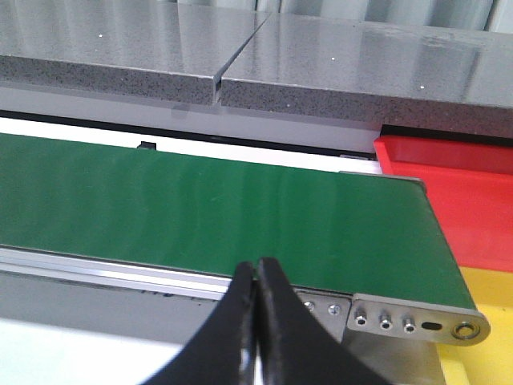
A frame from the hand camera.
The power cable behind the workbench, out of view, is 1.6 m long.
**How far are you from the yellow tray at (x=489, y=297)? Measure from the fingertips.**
290 mm

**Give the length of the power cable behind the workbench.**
1.6 m

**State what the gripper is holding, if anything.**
The gripper does not appear to be holding anything.

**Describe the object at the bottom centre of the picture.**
It is a dark, blurry, pointed shape that looks like the tip of the gripper.

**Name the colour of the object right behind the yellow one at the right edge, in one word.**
Red

